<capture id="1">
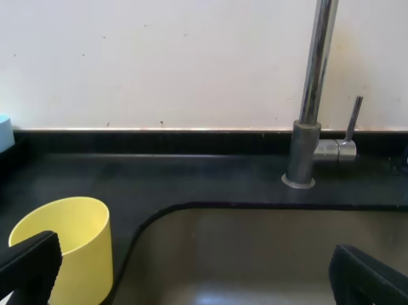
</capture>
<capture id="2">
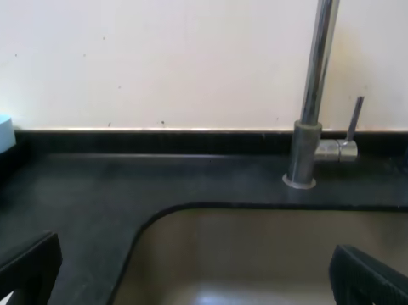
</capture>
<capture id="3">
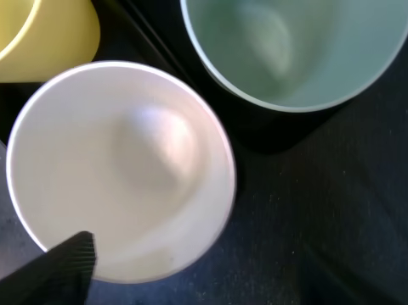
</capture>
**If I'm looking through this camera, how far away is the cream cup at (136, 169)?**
Approximately 6.5 inches

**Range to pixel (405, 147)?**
Approximately 7.1 inches

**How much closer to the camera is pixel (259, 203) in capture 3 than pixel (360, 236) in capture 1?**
8.3 inches

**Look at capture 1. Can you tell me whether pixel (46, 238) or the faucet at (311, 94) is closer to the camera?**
Pixel (46, 238)

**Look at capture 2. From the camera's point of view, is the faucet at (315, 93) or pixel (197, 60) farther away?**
Pixel (197, 60)

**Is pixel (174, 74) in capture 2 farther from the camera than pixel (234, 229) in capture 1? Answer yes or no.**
Yes

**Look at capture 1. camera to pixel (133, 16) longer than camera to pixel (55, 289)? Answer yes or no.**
Yes

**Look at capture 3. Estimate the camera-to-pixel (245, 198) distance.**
Approximately 7.2 inches

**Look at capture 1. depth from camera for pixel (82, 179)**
Approximately 17.6 inches

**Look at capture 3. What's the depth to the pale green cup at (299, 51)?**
Approximately 6.4 inches

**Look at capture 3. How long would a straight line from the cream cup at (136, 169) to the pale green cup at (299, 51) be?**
Approximately 4.6 inches

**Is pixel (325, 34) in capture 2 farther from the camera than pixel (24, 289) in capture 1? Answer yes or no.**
Yes

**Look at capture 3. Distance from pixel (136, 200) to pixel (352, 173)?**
Approximately 5.5 inches

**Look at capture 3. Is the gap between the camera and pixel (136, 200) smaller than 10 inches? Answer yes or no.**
Yes

